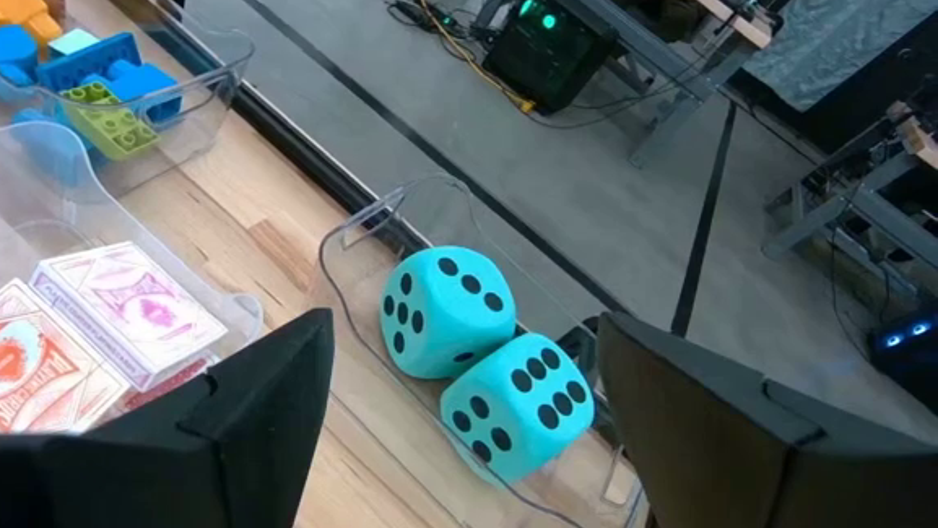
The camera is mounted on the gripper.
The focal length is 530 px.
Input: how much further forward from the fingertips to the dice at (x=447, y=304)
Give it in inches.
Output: That'd be 9.6 in.
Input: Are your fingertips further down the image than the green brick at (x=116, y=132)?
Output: Yes.
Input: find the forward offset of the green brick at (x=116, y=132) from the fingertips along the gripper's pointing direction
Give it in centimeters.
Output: Still 28.8 cm.
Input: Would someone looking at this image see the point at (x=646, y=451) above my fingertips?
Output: No.
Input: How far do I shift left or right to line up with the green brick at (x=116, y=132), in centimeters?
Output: That's 22.9 cm left.
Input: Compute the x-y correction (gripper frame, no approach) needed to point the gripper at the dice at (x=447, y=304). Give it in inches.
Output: Shift 0.4 in right and 4.8 in down.
